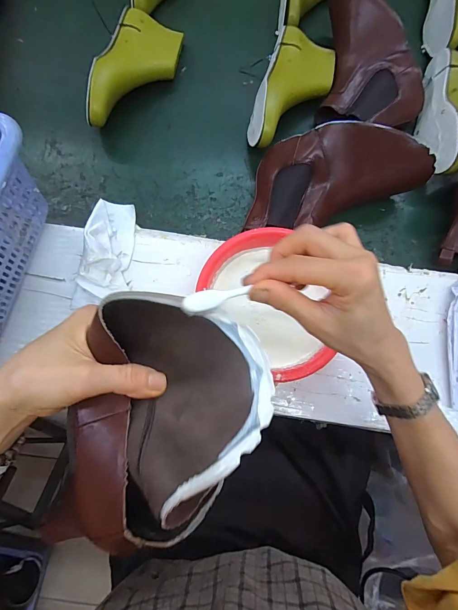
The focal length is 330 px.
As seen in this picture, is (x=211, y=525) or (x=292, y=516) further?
(x=292, y=516)

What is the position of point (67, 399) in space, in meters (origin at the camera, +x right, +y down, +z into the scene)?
(-0.112, 0.065, 0.225)

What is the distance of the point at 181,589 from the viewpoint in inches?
9.59

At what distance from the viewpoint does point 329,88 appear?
572mm

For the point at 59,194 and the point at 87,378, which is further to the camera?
the point at 59,194

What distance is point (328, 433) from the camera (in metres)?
0.50

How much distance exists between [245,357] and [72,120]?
0.59 metres

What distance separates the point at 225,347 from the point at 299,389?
24.1 cm

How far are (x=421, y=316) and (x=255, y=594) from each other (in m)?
0.41

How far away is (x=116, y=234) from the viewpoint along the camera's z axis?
48.6cm

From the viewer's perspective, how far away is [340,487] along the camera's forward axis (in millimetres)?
470

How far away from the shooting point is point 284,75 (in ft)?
1.76

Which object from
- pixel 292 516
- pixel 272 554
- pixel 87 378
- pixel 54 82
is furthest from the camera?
pixel 54 82

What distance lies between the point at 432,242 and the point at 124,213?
499mm

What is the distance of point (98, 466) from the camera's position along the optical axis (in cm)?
23.6

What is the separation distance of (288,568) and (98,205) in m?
0.47

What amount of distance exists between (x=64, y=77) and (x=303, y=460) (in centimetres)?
79.4

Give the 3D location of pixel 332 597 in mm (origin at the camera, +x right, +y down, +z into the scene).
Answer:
(73, 207, 230)

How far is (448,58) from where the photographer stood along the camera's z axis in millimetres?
565

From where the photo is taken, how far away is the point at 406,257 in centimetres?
53.5

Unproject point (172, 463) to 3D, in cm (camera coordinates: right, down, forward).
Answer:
(-3.7, 10.4, 21.4)

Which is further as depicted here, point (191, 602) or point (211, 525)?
point (211, 525)

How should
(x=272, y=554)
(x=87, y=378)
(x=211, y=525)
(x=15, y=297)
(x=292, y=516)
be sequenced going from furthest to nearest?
(x=15, y=297) → (x=292, y=516) → (x=211, y=525) → (x=272, y=554) → (x=87, y=378)
